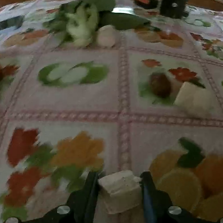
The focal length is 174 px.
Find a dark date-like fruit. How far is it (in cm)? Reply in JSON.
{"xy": [160, 84], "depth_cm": 16.8}
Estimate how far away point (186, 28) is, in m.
0.299
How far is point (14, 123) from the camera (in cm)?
14.9
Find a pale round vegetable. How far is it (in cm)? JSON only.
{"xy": [107, 35], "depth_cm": 21.0}
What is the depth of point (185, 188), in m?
0.127
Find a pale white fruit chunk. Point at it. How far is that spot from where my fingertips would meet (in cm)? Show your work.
Where the fingertips would meet: at (117, 177), depth: about 13.1 cm
Pale white fruit chunk: at (121, 191), depth: about 10.1 cm
Forward = object depth - fingertip depth = 10.1 - 13.1 = -3.0 cm
Right of the fingertips: about 0.2 cm
Down from the fingertips: about 0.1 cm
Distance = sqrt(forward^2 + right^2 + down^2) = sqrt((-3.0)^2 + 0.2^2 + 0.1^2) = 3.0 cm
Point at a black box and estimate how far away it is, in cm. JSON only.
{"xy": [173, 4], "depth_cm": 30.0}
